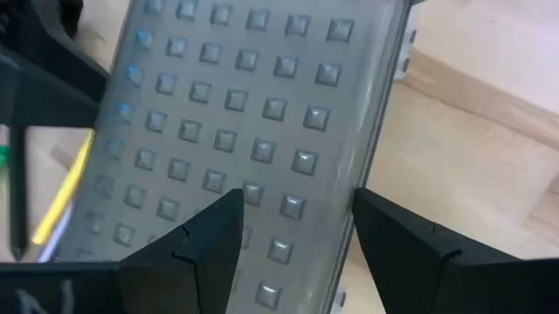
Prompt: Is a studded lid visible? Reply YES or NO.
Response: YES

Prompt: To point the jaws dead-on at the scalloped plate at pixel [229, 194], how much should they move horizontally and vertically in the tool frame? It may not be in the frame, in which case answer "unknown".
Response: unknown

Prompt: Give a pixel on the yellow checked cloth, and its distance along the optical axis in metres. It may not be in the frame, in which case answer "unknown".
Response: unknown

